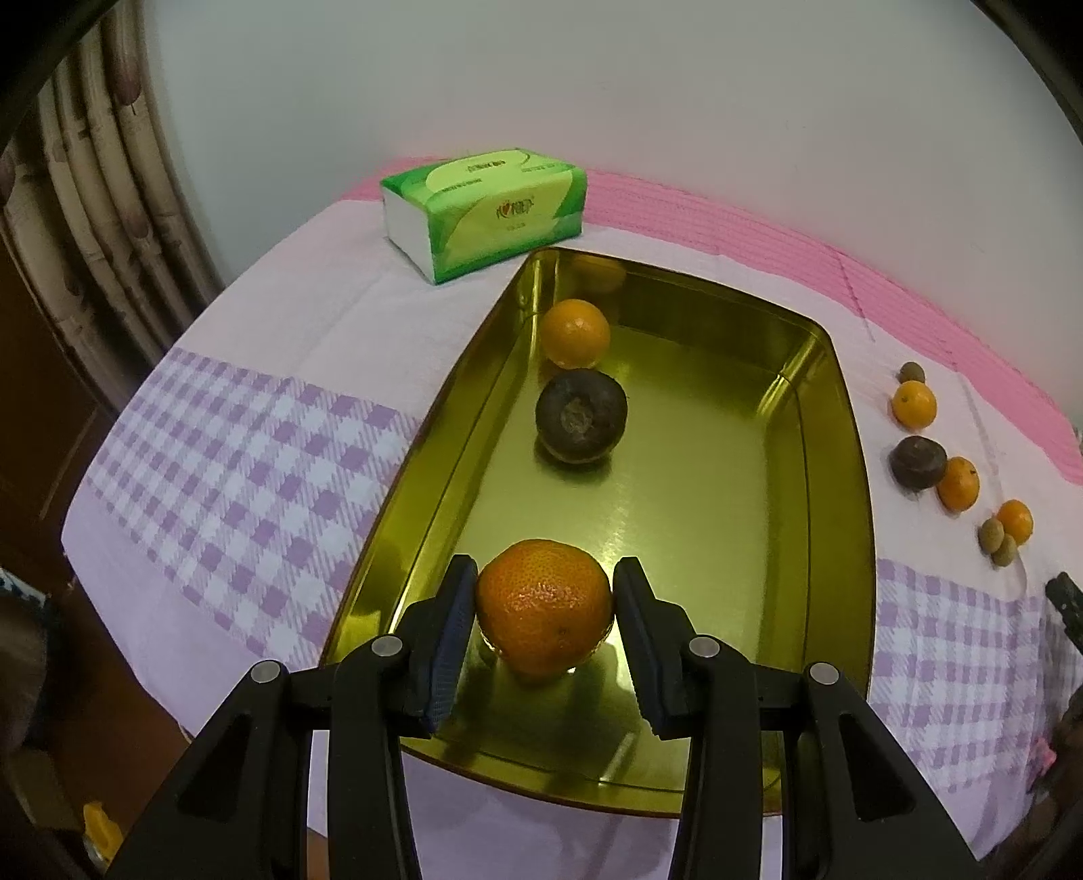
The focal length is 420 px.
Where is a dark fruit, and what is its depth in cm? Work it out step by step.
Position in the image: (581, 413)
Opposite edges: (581, 369), (581, 464)
Apparent size = 464 - 369 = 95 px
Real size: about 4.2 cm
Distance from the camera = focal length * real size / apparent size = 420 * 4.2 / 95 = 18.6 cm
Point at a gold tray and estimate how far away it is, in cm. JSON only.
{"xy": [735, 484], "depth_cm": 19.0}
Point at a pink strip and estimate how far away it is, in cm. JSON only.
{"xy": [671, 215], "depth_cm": 34.6}
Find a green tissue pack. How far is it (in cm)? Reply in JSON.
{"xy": [460, 215], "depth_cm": 23.2}
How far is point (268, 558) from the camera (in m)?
0.160
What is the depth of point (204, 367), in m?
0.225
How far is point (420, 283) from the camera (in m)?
0.266
